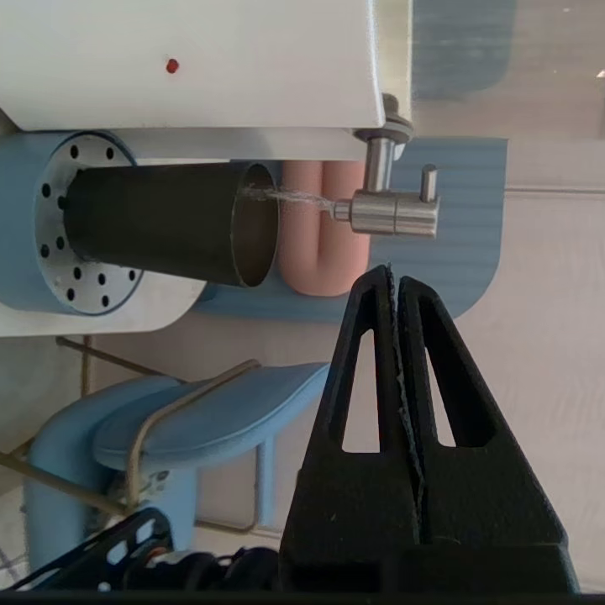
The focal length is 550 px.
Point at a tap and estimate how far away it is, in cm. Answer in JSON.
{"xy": [385, 211], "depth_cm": 32.0}
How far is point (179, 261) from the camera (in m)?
0.334
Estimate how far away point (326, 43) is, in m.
0.267
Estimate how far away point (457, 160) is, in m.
1.300
